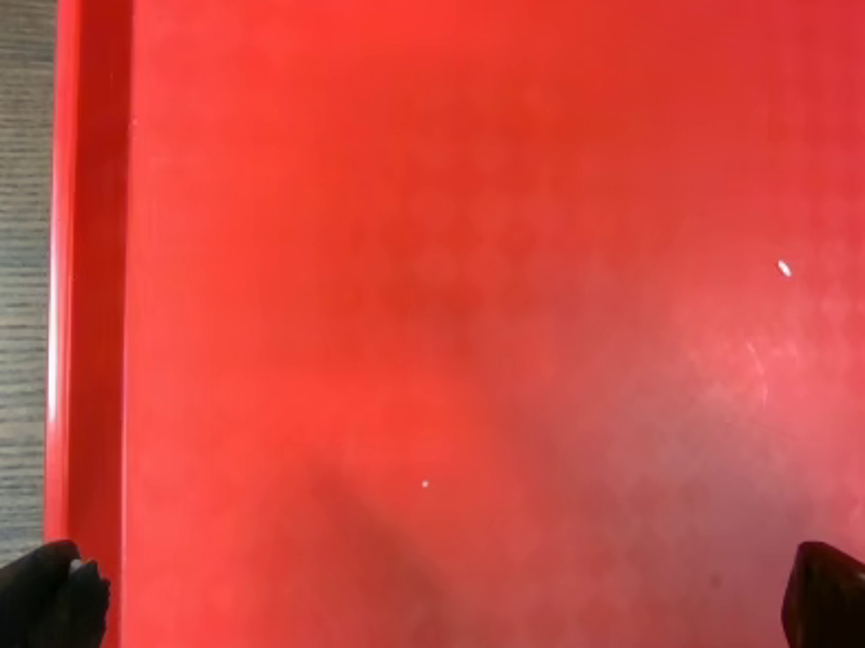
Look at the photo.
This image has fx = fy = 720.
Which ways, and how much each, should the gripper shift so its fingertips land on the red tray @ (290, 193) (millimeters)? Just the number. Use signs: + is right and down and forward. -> -41, -19, 121
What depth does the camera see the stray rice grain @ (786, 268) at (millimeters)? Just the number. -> 244
